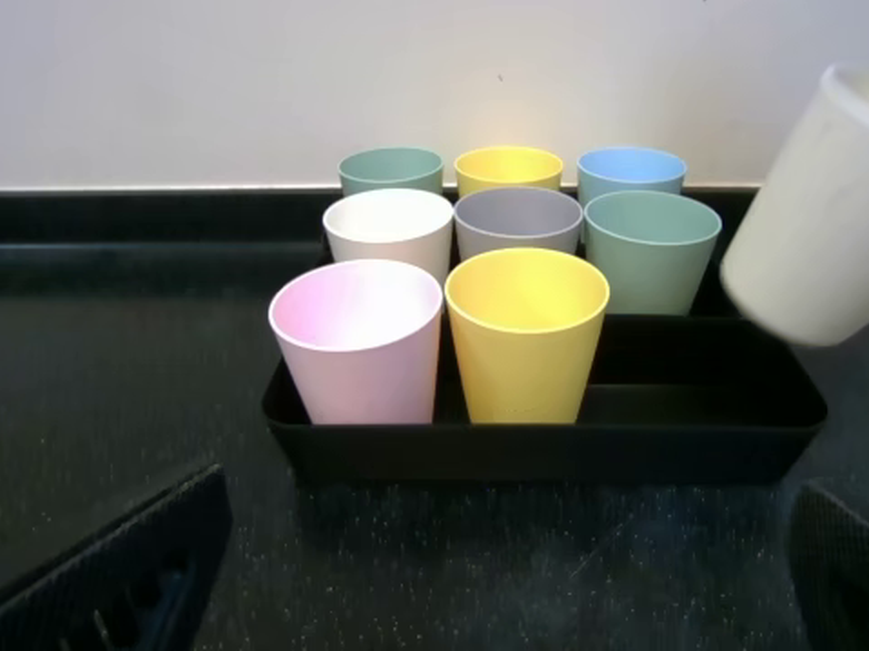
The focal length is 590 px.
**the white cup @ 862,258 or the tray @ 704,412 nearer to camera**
the white cup

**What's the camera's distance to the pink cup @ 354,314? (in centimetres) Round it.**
29 cm

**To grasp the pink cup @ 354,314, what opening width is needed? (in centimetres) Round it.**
7 cm

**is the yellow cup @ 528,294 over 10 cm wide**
no

